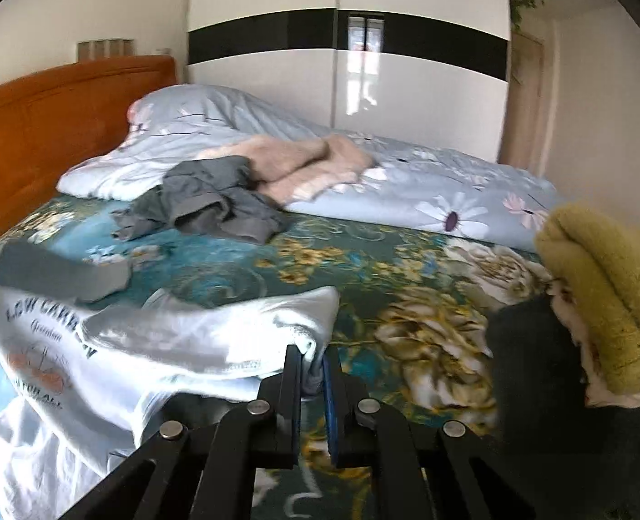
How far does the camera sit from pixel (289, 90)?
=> Maybe 141.7 cm.
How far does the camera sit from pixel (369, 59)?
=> Maybe 122.1 cm.
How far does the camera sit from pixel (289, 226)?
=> Maybe 50.7 cm.
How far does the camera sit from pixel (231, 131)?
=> Maybe 86.5 cm.
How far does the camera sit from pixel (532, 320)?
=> Maybe 19.2 cm.
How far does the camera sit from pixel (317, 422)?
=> Maybe 20.7 cm.
